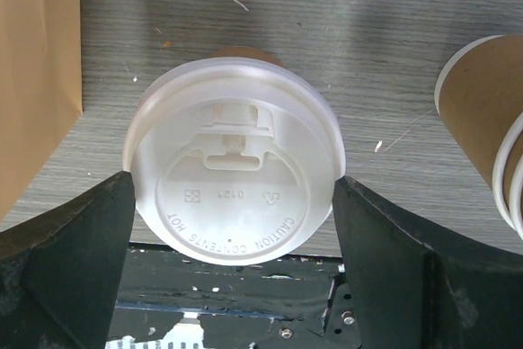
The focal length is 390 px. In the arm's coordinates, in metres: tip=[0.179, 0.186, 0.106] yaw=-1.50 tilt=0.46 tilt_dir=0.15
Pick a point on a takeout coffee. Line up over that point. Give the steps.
Takeout coffee: at (234, 143)
Going straight down, the gripper lands at: (233, 185)
Gap right in the image ≈ 0.000 m
Gap up in the image ≈ 0.021 m
Image right, in the arm's axes = (cos(yaw), sin(yaw)) = (cos(-1.50), sin(-1.50)) = (0.071, -0.997)
Image up, in the arm's axes = (-sin(yaw), cos(yaw)) = (0.997, 0.071)
Move = gap right * image right + gap up * image up = 0.000 * (0.071, -0.997) + 0.021 * (0.997, 0.071) = (0.021, 0.001) m
Target = tip + move = (0.179, 0.186) + (0.021, 0.001) = (0.200, 0.187) m
Distance to move = sqrt(0.021^2 + 0.001^2) = 0.021 m
Already lined up (within 0.02 m)? 0.021 >= 0.02, so no
